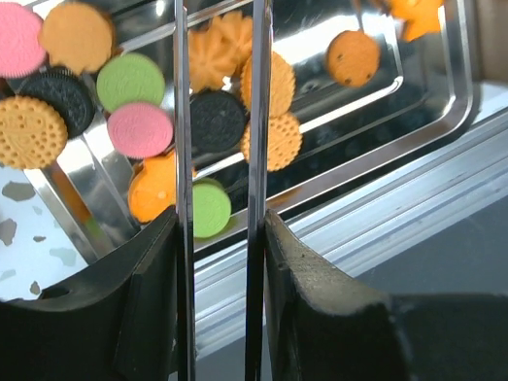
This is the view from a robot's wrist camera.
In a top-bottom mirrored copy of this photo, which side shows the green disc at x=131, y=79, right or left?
Left.
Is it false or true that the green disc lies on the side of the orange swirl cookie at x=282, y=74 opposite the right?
True.
